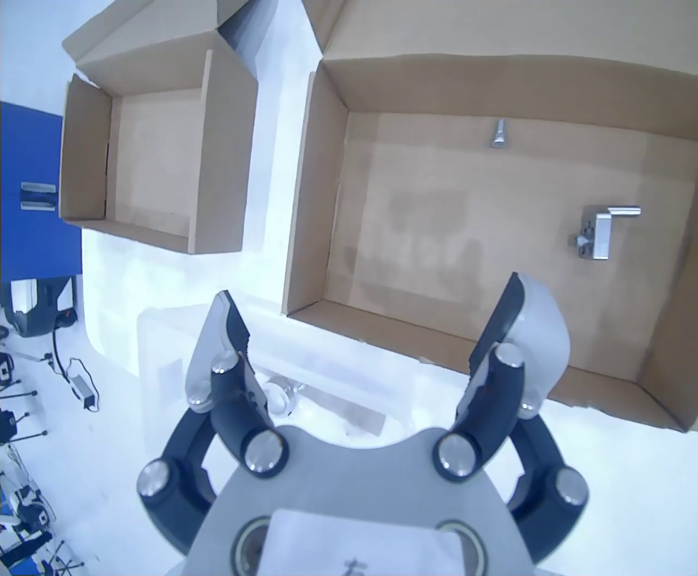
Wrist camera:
Compute the norm of the vector from the point at (x=330, y=135) to the L-shaped bracket near (x=599, y=233). Give it in inches.
=> 9.2 inches
How far does the point at (x=172, y=166) sit from the point at (x=621, y=64), in inches?
=> 18.8 inches
Compute the depth of the L-shaped bracket near (x=599, y=233) in camera coordinates. Give it in inches.
=> 7.5 inches
The point at (x=423, y=178) closer than 20 inches to the lens?
=> yes
Compared with the point at (x=194, y=88), is the point at (x=621, y=64) closer to the camera?
=> yes
Along the viewing direction, how far away is the point at (x=172, y=166), in inches?
=> 14.1 inches
Is the point at (x=120, y=40) more distant from the camera than 7 inches?
=> yes
For this image, determine the depth of the point at (x=330, y=135). Give it in inches.
=> 9.4 inches
